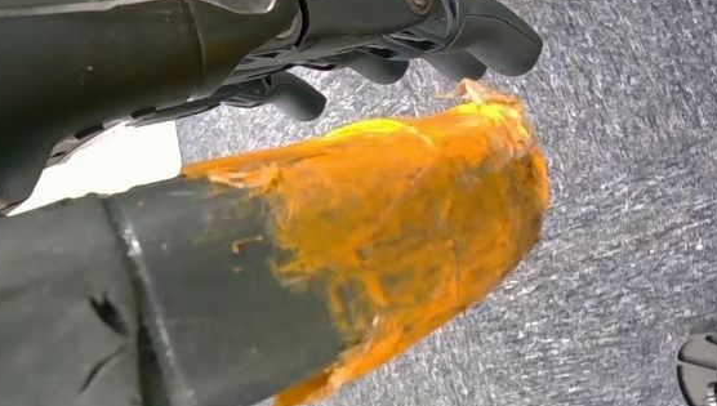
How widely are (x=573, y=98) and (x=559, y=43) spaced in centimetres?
6.1

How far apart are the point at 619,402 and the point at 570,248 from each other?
0.168 meters

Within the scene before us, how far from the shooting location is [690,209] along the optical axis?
0.492 metres

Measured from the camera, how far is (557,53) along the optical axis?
1.922 feet

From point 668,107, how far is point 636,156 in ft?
0.173

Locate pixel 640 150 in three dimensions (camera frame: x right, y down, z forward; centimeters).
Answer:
(27.2, -5.1, 52.5)

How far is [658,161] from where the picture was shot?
1.683 feet

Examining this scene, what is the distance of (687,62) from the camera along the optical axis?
0.490 metres

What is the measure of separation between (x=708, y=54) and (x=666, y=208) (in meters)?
0.140

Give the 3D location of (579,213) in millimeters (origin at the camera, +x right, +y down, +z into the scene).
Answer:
(234, 11, 576)

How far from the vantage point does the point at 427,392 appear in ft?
2.492

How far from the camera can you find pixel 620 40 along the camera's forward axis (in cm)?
53.5

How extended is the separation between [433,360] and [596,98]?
0.399 metres

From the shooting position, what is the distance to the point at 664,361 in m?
0.513

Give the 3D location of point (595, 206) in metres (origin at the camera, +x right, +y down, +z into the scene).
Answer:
(0.245, 0.004, 0.562)

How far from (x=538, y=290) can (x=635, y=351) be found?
121mm

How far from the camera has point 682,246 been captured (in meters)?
0.498

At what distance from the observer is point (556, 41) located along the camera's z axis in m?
0.587
